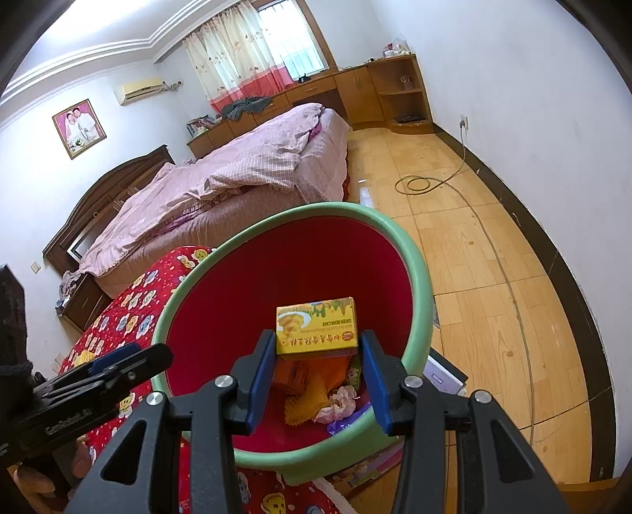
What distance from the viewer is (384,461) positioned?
26.3 centimetres

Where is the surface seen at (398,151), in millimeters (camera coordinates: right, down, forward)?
(665, -1010, 1720)

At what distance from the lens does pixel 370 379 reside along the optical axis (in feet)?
0.294

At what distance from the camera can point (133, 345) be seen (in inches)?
6.75

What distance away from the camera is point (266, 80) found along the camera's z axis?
2.407 meters

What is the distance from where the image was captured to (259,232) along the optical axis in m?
0.267

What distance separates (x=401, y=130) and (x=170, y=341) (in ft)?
8.231

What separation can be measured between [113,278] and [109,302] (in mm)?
399

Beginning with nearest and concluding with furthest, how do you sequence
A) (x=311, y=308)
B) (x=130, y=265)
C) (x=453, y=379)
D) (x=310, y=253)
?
(x=311, y=308), (x=310, y=253), (x=453, y=379), (x=130, y=265)

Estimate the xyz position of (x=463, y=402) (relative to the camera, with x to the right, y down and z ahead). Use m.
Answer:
(0.052, 0.045, 0.065)

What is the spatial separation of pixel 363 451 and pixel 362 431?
0.67 inches

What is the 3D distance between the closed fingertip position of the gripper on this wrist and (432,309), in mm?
71

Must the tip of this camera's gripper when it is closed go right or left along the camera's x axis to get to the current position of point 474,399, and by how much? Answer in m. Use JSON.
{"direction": "right", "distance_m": 0.052}

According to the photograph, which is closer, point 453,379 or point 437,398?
point 437,398

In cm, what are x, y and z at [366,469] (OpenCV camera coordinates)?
(7.2, 28.0, 26.1)

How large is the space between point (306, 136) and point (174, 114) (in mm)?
3191

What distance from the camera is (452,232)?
926 millimetres

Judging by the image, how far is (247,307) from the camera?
0.960ft

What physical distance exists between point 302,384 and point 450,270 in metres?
0.726

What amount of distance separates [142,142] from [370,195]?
9.478ft

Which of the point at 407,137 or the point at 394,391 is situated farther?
the point at 407,137

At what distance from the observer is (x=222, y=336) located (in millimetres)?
267

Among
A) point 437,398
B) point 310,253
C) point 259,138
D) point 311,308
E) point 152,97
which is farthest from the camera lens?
point 152,97

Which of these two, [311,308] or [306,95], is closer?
[311,308]

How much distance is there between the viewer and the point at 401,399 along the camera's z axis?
0.232 ft

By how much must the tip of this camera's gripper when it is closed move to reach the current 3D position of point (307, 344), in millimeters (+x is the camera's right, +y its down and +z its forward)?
(-5, -4, -19)

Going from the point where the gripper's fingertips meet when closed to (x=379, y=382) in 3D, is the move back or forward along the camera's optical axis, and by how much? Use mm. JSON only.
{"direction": "back", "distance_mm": 52}
